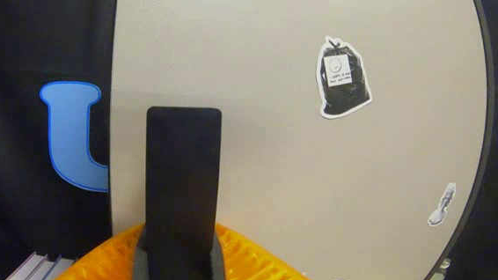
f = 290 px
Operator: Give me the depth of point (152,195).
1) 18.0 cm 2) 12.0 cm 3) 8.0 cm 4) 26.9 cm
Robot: 2) 12.0 cm
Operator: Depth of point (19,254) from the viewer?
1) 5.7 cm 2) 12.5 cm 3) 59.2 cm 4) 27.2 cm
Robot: 3) 59.2 cm
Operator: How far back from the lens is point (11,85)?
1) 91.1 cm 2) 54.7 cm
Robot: 2) 54.7 cm
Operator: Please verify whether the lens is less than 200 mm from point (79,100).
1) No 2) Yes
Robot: 1) No
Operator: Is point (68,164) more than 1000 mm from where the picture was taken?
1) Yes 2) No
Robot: 2) No
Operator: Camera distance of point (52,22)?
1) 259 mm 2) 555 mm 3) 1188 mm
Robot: 2) 555 mm
